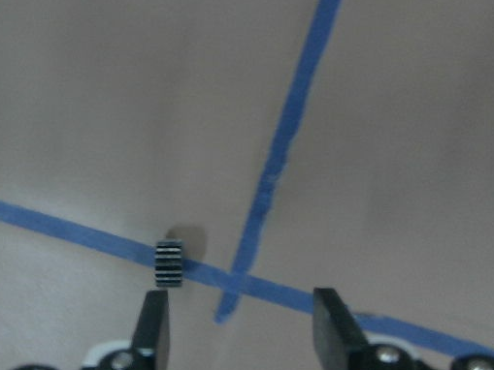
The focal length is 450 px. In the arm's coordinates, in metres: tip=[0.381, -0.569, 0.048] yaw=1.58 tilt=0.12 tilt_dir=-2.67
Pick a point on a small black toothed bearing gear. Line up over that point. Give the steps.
Small black toothed bearing gear: pixel (169, 250)
Where the gripper would land: (239, 272)
Offset right in the picture ≈ -0.033 m
Offset up in the picture ≈ 0.011 m
Picture right, in the arm's axes = (cos(yaw), sin(yaw)) = (cos(1.58), sin(1.58)) = (-0.009, 1.000)
Picture up, in the arm's axes = (-sin(yaw), cos(yaw)) = (-1.000, -0.009)
Move = offset right × picture right + offset up × picture up = -0.033 × (-0.009, 1.000) + 0.011 × (-1.000, -0.009) = (-0.011, -0.033) m
Goal = tip + move = (0.381, -0.569) + (-0.011, -0.033) = (0.370, -0.602) m
Length of the move = √((-0.011)² + (-0.033)²) = 0.035 m
Lined up already (within 0.02 m)? 0.035 ≥ 0.02, so no
